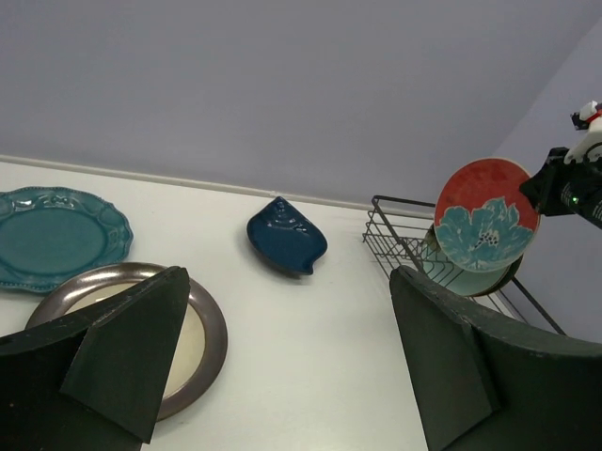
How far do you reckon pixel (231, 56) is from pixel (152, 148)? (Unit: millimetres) approx. 232 mm
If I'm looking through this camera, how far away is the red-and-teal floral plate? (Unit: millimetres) approx. 619 mm
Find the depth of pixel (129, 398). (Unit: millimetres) approx. 100 mm
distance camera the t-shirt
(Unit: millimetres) no t-shirt visible
